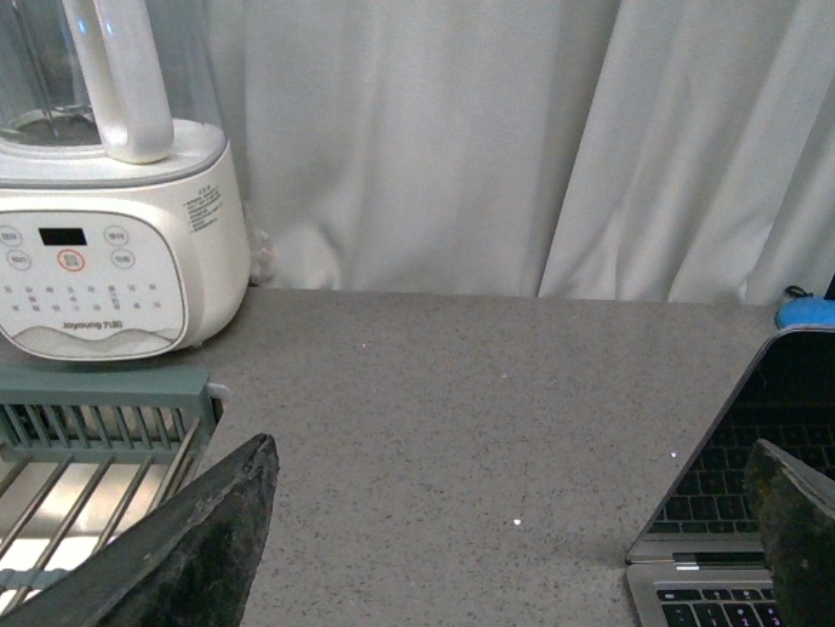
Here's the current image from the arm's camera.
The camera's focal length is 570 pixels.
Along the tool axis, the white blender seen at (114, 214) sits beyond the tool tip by 33.7 centimetres.
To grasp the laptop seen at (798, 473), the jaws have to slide right.
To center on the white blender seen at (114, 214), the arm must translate left.
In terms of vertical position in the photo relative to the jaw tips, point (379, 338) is further up.
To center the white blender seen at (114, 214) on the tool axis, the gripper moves 26.4 centimetres left and 5.6 centimetres down.
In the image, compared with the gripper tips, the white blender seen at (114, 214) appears higher.
